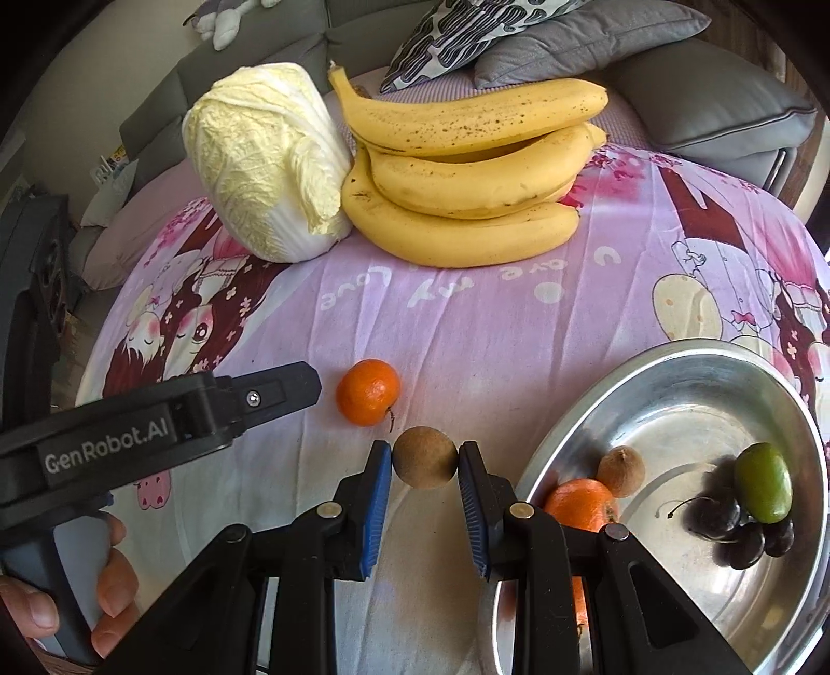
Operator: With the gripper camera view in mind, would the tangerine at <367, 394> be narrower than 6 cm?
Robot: yep
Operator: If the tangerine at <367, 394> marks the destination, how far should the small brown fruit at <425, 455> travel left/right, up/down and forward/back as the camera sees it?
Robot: left 2.8 cm, up 1.9 cm and forward 4.3 cm
